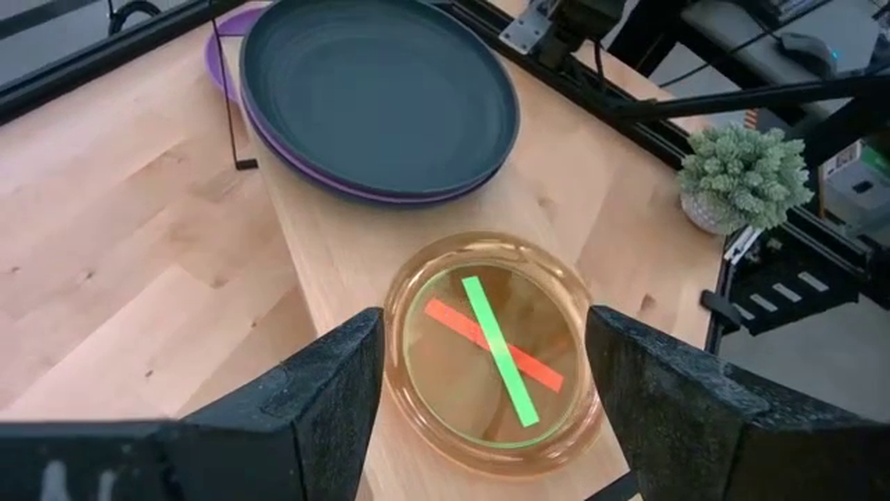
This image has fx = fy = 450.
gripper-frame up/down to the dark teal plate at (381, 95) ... Up: 53 millimeters
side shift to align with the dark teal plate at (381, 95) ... Left: 61 millimeters
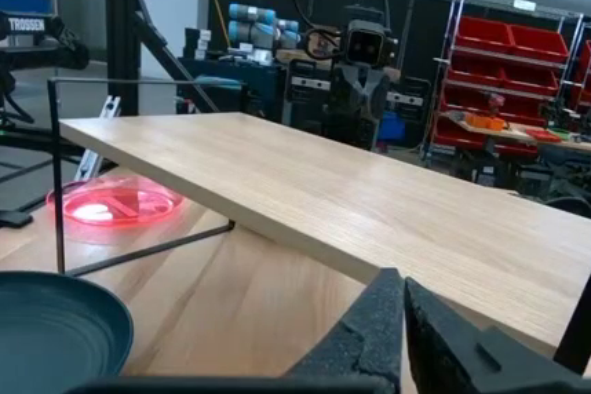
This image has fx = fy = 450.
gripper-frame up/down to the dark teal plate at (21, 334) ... Down: 140 millimeters
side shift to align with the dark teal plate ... Left: 246 millimeters
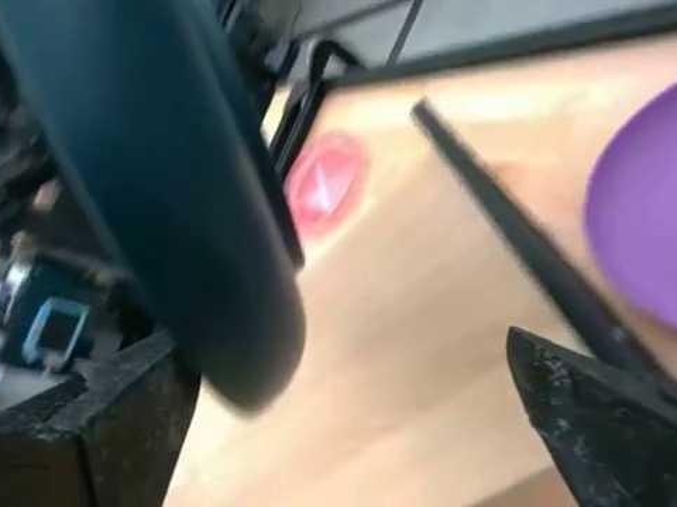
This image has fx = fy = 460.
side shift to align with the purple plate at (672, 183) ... Right: 238 millimeters
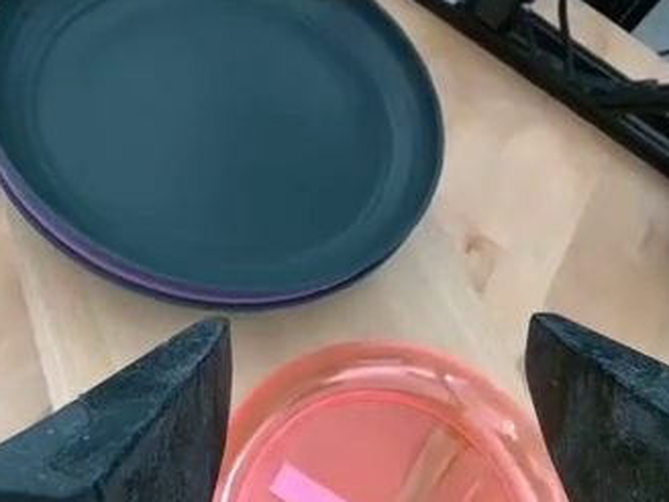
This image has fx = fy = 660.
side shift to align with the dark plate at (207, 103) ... Left: 63 millimeters
